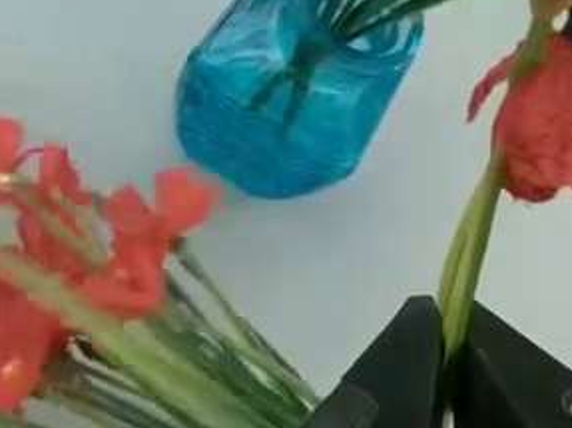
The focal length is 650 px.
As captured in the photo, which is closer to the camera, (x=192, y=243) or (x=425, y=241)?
(x=192, y=243)

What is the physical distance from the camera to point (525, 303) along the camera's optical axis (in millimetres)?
350

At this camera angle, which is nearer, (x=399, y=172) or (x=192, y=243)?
(x=192, y=243)

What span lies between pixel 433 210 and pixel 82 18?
193mm

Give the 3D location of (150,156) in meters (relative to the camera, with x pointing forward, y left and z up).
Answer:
(0.299, 0.058, 0.026)

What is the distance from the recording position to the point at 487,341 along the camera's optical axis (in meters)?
0.084

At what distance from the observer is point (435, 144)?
0.355 m

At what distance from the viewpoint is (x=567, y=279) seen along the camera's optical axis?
36.4cm

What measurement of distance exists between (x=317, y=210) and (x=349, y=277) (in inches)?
1.45

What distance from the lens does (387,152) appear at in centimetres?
34.3

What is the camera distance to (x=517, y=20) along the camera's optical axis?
15.83 inches

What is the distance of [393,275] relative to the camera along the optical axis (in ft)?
1.067

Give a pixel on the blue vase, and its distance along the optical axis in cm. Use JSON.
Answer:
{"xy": [295, 76], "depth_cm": 21.8}

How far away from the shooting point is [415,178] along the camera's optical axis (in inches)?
13.58

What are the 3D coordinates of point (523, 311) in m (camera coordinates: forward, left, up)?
(0.348, -0.134, -0.055)

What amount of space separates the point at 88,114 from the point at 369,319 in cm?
15.8

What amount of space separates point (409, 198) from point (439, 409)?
0.274 metres

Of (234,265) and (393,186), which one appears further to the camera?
(393,186)
